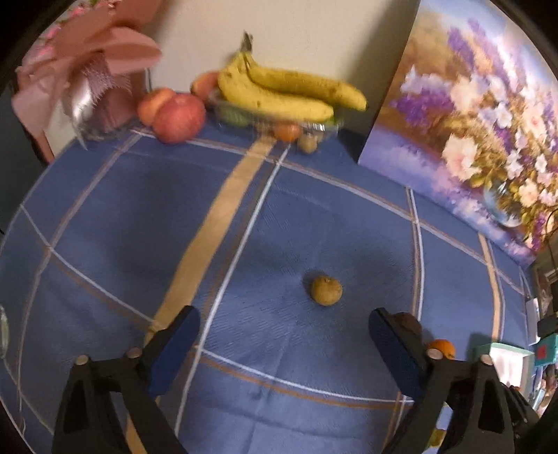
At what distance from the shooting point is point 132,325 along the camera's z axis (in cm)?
13.8

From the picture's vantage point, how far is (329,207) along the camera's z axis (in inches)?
9.02

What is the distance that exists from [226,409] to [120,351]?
0.101 m

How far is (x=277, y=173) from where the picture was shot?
24.1 centimetres

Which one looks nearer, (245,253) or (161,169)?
(245,253)

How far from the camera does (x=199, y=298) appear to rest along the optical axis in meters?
0.162

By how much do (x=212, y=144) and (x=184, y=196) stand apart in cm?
9.5

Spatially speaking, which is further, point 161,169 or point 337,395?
point 161,169

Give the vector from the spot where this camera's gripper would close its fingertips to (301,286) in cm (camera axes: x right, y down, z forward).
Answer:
(1.7, 0.0, 5.2)

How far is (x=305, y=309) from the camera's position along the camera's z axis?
174 mm

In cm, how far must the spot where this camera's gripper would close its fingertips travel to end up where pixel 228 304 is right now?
5.6

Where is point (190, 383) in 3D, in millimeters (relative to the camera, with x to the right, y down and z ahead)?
(-71, 106, 130)

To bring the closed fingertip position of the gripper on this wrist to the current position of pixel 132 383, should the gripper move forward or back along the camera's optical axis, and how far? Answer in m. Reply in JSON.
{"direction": "back", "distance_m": 0.084}

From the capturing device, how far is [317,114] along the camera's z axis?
231 mm

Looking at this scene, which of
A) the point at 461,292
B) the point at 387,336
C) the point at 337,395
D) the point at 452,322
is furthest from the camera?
the point at 461,292

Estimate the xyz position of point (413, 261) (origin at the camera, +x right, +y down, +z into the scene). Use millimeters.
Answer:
(154, 18, 216)

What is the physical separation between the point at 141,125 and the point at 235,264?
0.301 metres

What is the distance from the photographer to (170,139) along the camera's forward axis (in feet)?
0.749

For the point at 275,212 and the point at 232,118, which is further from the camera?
the point at 232,118

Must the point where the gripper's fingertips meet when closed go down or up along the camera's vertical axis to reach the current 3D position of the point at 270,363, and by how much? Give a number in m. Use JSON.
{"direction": "down", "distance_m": 0.057}

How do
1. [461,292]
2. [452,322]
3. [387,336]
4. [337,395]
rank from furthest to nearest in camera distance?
1. [461,292]
2. [452,322]
3. [337,395]
4. [387,336]

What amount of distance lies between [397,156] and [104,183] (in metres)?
0.402

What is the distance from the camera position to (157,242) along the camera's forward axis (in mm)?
177

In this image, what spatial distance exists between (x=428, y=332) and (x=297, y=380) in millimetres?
151

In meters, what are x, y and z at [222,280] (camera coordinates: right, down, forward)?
(-0.050, 0.030, 0.173)

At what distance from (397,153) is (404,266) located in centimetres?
16.2

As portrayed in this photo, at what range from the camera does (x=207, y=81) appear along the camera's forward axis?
23.7cm
